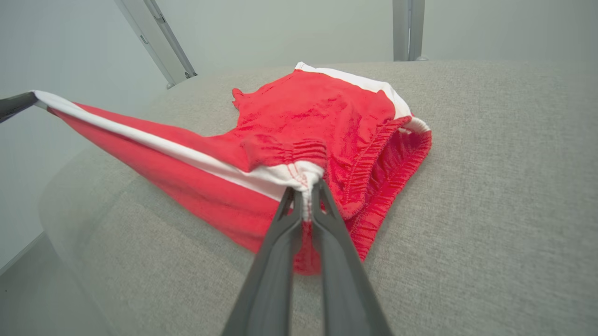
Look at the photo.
I want to know how far the surface at (x=531, y=300) is from the camera. Roughly is fine. 0.12 meters
please estimate depth for the surface at (x=462, y=229)
Roughly is fine. 0.15 meters
How far is the surface at (x=383, y=299) from where the picture was taken? Roughly is fine. 0.14 meters
Using depth, how far is the surface at (x=457, y=272) from the surface at (x=531, y=300)? Roughly is fine. 0.04 meters
Between the surface at (x=480, y=142) and the surface at (x=127, y=209), which is further from where the shot was taken? the surface at (x=127, y=209)
Identify whichever of the surface at (x=548, y=112) and the surface at (x=457, y=272) lies farther from the camera. the surface at (x=548, y=112)
